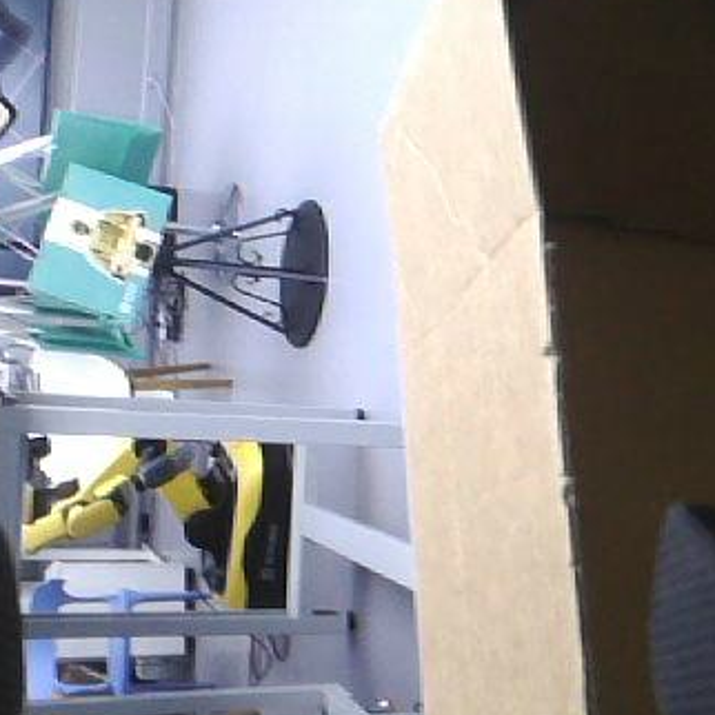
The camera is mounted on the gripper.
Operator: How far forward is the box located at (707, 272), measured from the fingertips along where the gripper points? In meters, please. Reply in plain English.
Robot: Approximately 0.183 m.
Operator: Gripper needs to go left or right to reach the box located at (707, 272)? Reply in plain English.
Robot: It's right for the box located at (707, 272).
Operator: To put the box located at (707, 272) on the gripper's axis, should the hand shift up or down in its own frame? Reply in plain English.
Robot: Move down.
